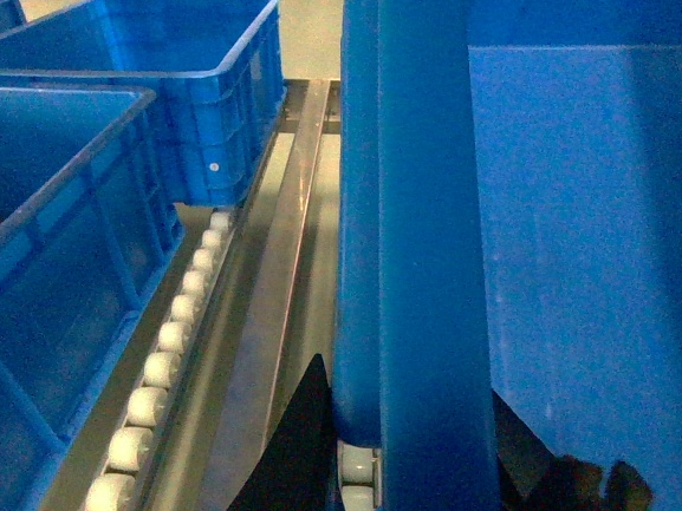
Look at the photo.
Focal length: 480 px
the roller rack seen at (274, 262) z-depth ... 51.7 cm
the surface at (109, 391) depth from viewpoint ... 45.0 cm
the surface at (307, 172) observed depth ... 63.7 cm
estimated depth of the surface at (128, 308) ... 43.2 cm
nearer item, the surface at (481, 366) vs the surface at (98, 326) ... The surface at (481, 366)
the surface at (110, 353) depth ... 40.1 cm
